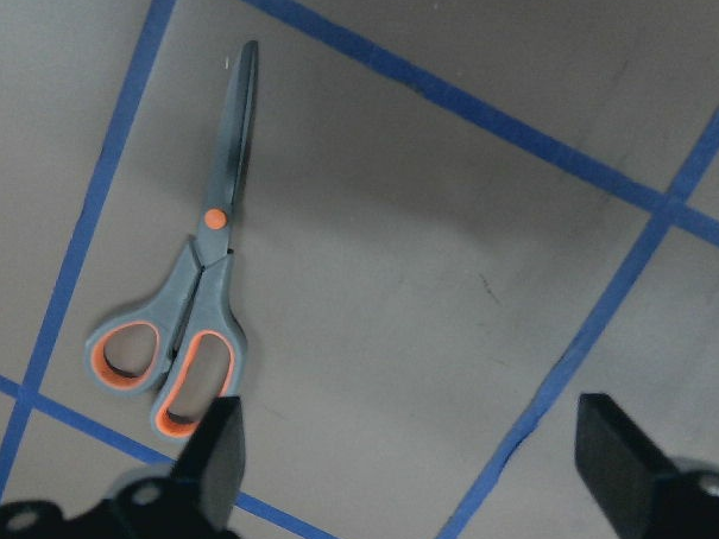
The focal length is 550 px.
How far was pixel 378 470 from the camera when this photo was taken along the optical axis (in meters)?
0.292

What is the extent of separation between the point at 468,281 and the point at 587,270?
0.056 meters

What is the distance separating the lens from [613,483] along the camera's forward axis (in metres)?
0.118

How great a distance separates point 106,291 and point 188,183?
0.071 m

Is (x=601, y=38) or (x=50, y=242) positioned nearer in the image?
(x=601, y=38)

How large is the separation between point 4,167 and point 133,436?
0.154 m

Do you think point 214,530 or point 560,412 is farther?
point 560,412

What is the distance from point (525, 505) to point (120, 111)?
11.28 inches

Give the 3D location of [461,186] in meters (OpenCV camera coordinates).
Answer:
(0.048, -0.039, 0.256)

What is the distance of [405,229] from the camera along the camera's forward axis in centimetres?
26.3

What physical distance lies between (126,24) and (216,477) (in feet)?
0.733

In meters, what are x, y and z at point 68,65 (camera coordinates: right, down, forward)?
(-0.139, -0.098, 0.263)

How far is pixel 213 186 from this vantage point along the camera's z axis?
10.13 inches

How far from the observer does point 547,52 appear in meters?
0.239

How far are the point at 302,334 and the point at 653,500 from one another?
0.650 ft

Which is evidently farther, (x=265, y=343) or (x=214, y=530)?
(x=265, y=343)

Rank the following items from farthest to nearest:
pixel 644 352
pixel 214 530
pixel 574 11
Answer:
1. pixel 644 352
2. pixel 574 11
3. pixel 214 530

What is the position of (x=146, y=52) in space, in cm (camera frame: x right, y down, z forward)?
(-9.9, -10.1, 25.5)

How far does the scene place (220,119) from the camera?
0.258 meters

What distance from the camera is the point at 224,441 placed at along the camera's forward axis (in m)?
0.122

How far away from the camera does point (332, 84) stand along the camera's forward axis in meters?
0.253

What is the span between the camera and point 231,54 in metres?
0.254

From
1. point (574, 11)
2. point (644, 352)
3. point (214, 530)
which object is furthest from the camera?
point (644, 352)
